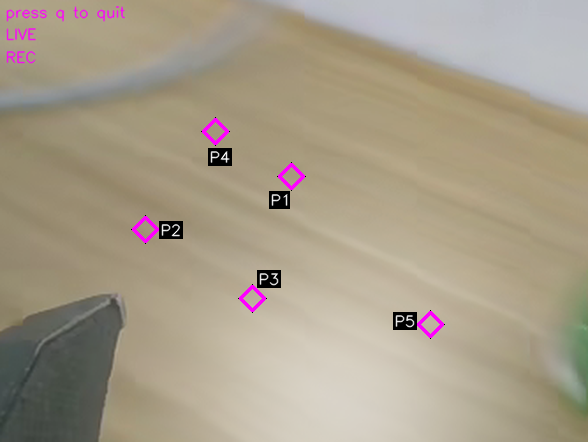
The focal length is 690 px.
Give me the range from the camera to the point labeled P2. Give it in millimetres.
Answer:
264 millimetres
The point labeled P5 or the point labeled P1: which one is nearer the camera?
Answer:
the point labeled P5
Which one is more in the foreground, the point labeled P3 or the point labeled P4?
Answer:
the point labeled P3
